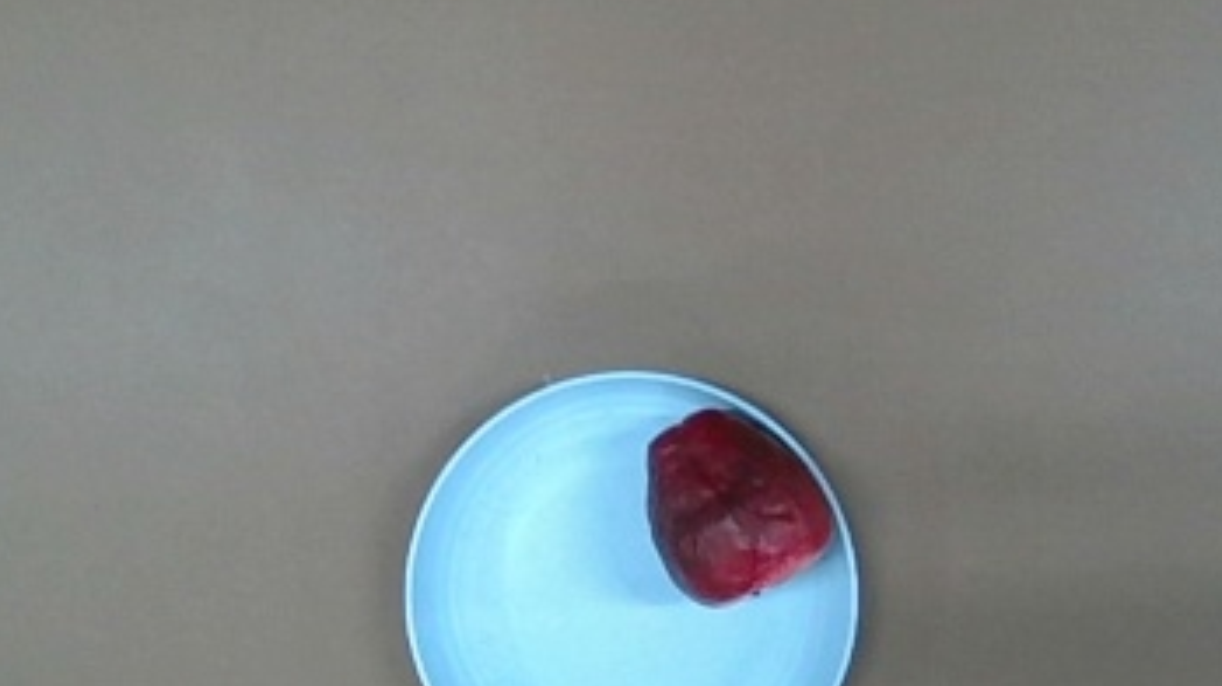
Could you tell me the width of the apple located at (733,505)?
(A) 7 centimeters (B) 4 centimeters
A
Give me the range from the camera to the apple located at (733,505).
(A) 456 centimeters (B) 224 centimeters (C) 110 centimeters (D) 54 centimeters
D
